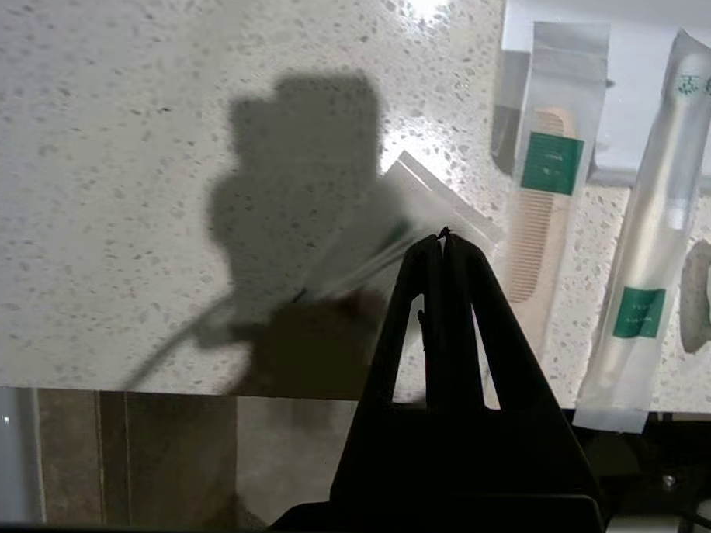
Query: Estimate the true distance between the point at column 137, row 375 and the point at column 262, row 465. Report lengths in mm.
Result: 1129 mm.
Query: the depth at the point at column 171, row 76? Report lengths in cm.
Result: 25.4 cm.
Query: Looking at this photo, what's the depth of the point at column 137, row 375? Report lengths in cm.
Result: 28.3 cm.
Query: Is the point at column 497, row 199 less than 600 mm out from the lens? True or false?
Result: True.
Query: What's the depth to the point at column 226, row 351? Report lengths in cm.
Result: 27.9 cm.
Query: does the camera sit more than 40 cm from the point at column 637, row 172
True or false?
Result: False.
